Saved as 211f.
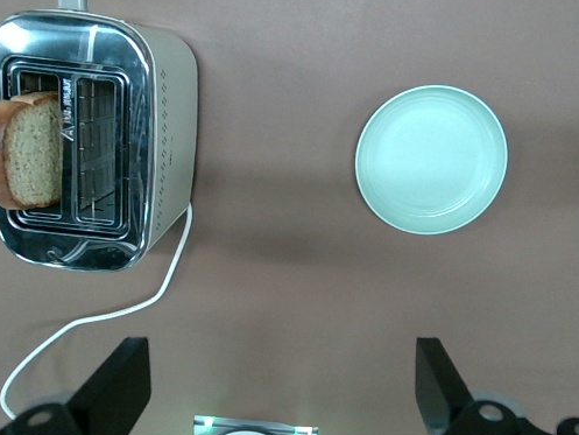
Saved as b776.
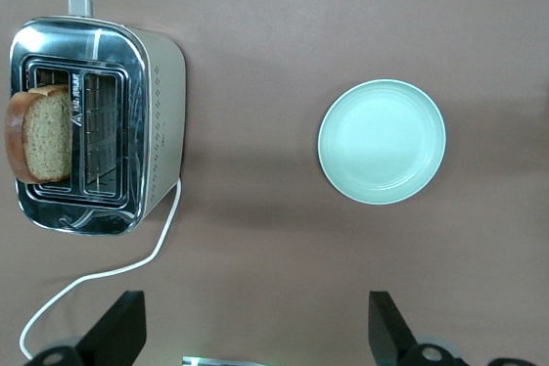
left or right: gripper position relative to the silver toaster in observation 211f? right
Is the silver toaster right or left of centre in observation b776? left
